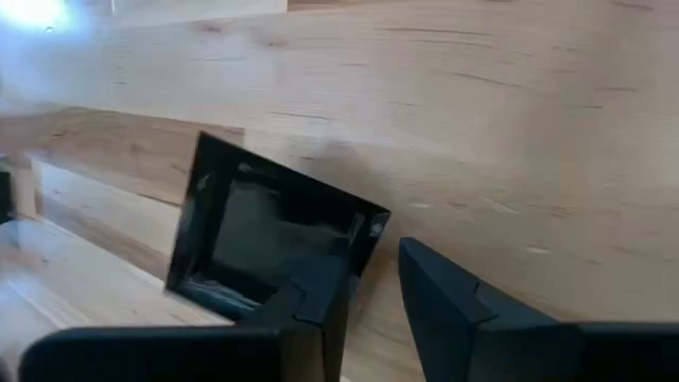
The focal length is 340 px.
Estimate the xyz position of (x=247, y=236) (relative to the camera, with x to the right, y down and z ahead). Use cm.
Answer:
(-3.2, 1.5, 11.1)

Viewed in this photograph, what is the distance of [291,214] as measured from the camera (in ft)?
0.35

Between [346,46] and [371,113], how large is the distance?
0.080 feet

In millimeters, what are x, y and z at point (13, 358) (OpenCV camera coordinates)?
(-350, 176, 358)

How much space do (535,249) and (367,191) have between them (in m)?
0.05

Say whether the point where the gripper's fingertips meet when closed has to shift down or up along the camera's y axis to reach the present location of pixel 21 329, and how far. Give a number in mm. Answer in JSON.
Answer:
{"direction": "down", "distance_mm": 118}

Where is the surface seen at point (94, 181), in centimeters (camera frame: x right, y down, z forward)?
(-16.2, -0.6, 21.9)

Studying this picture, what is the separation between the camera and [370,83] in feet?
0.36

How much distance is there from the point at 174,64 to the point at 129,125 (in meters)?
0.05

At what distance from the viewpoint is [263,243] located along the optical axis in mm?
110

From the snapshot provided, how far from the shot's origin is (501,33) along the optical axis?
0.09 m

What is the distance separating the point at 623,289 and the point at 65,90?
30.5 cm

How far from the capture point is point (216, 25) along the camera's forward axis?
14.5 cm

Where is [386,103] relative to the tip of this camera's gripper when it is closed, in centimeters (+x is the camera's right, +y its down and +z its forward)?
(0.2, -4.6, 0.0)

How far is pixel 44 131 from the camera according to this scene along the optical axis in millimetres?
251

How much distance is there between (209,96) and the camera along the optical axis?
0.501 feet

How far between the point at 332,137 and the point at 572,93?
2.81 inches

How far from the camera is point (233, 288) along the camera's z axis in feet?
0.38

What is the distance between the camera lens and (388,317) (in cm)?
11.8

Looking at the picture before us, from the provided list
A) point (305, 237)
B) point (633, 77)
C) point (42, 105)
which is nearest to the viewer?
point (633, 77)

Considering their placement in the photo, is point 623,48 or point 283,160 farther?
point 283,160

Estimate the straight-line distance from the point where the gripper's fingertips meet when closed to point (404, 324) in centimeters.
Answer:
2.8

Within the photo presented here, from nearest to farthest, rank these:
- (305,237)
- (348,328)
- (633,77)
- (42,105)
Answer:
1. (633,77)
2. (305,237)
3. (348,328)
4. (42,105)

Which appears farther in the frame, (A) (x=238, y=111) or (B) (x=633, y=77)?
(A) (x=238, y=111)

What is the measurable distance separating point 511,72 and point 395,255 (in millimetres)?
64

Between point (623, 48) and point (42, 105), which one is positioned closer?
point (623, 48)

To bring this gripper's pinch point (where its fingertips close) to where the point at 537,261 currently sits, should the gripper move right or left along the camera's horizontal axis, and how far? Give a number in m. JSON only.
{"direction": "right", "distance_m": 0.041}
